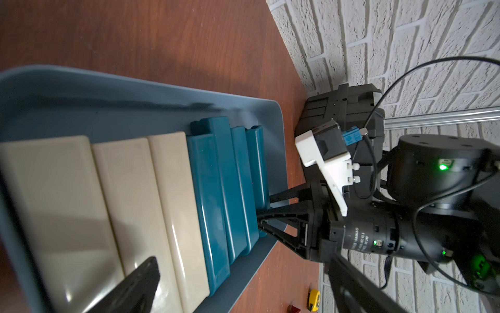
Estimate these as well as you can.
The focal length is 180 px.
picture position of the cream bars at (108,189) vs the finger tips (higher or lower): Higher.
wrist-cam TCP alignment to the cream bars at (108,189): 7 cm to the left and 3 cm up.
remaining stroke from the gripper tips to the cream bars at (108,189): 1 cm.
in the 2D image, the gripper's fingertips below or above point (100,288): Above.
